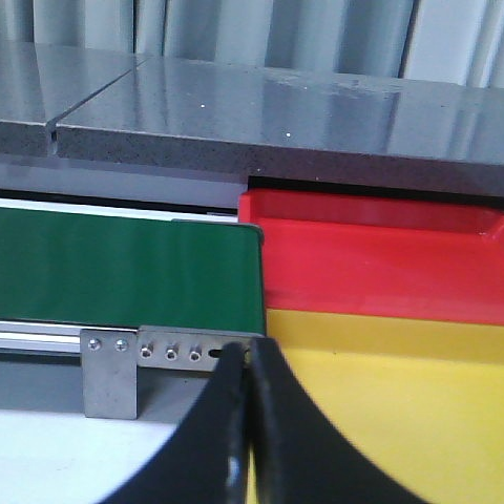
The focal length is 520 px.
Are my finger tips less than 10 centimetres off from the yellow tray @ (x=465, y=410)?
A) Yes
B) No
B
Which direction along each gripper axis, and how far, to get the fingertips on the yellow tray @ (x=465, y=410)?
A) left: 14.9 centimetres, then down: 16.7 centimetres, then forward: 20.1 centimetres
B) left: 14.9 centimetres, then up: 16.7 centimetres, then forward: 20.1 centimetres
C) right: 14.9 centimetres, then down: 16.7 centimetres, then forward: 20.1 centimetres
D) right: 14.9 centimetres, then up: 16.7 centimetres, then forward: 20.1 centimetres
C
